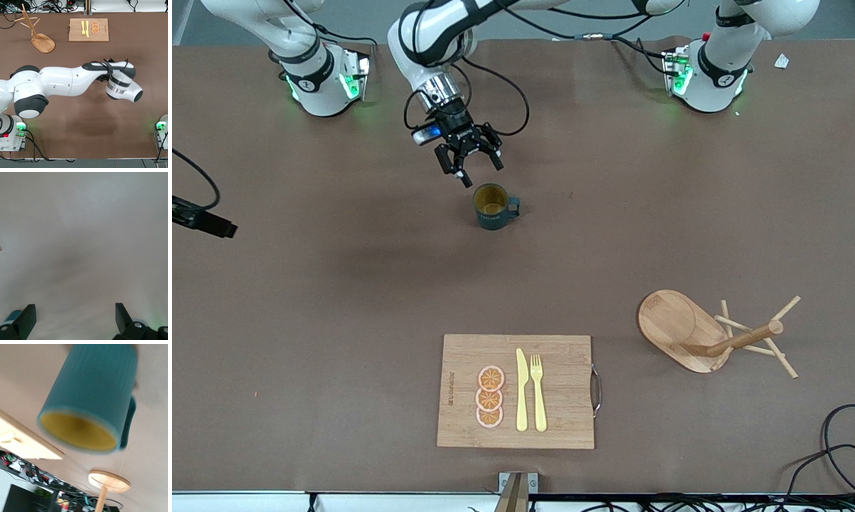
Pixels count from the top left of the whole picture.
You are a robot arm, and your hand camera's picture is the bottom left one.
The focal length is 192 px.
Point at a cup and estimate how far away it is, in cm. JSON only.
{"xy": [93, 393], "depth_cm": 15.8}
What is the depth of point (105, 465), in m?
0.538
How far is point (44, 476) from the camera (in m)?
0.974
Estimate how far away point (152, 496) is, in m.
0.663
